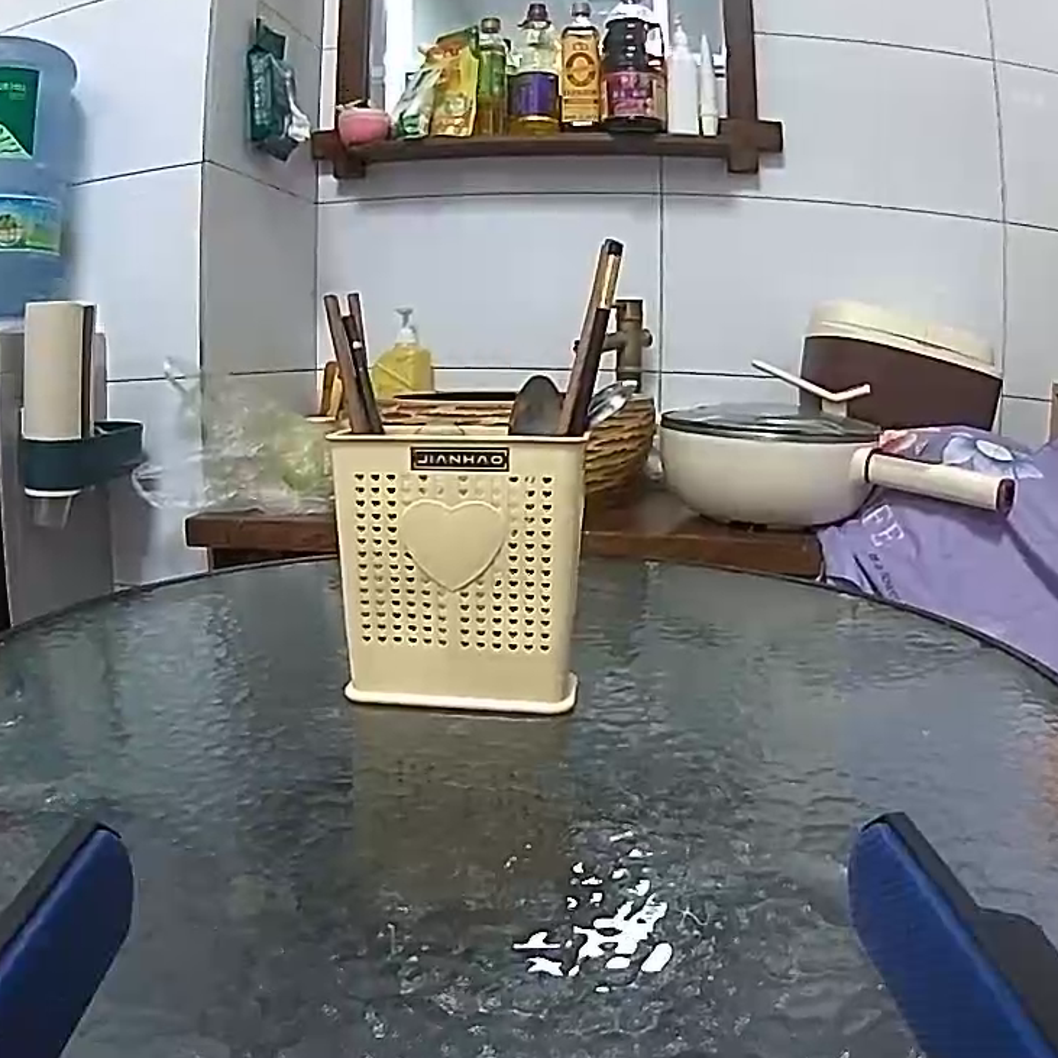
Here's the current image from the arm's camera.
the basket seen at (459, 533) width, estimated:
13.3cm
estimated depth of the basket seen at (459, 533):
48.6cm
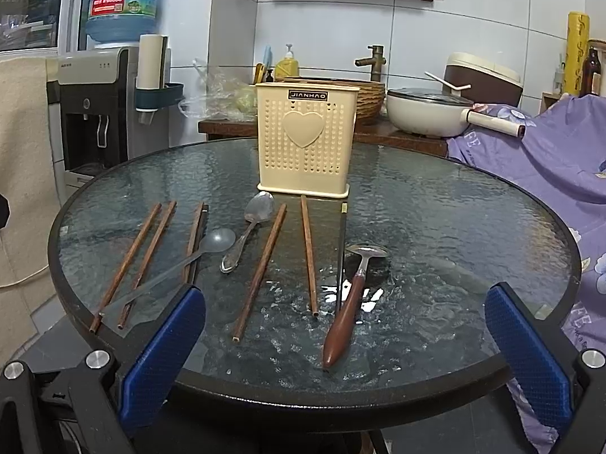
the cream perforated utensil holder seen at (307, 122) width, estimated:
13.3cm
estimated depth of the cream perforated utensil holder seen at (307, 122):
46.9cm
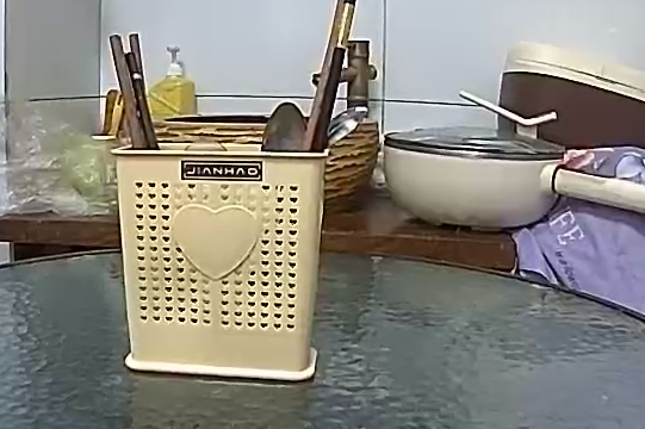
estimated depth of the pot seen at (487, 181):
97.7cm
